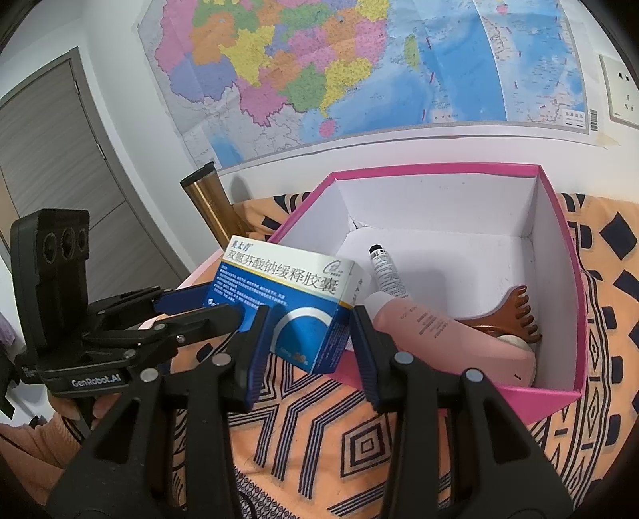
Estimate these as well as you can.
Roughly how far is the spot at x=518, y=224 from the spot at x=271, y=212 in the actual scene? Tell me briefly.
Around 449 millimeters, point to point.
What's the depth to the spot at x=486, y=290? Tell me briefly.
Close to 216 millimeters.
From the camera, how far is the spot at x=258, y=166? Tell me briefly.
Approximately 519 millimeters.
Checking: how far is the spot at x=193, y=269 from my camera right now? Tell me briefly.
I'd estimate 1428 millimeters.
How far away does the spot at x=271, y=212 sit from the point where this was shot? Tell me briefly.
I'd estimate 511 millimeters.
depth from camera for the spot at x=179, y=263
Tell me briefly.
About 1378 millimeters from the camera.
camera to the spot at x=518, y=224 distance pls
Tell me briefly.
It's 227 millimeters away.
